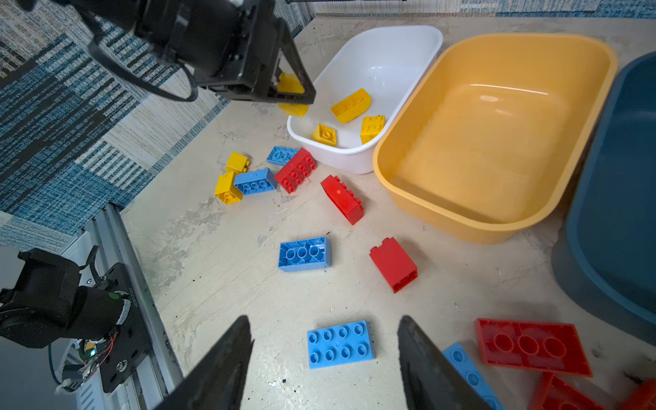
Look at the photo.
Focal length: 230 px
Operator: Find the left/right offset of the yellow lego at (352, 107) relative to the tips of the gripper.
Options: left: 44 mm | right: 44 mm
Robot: right: 44 mm
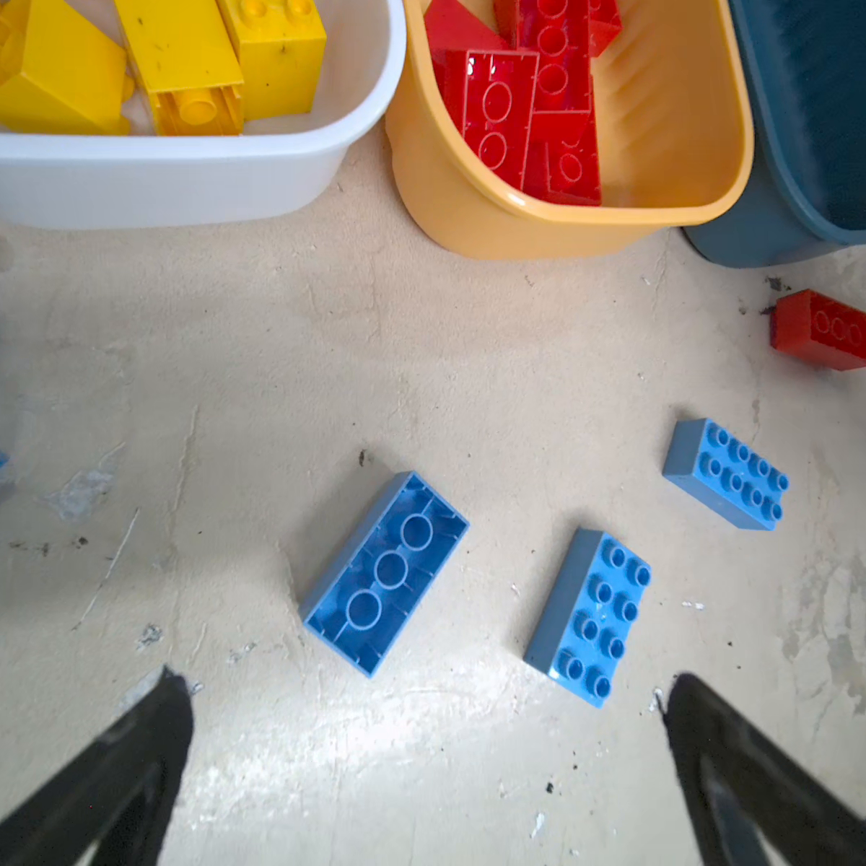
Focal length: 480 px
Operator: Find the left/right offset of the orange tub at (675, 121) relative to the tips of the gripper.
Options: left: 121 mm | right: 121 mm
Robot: right: 121 mm
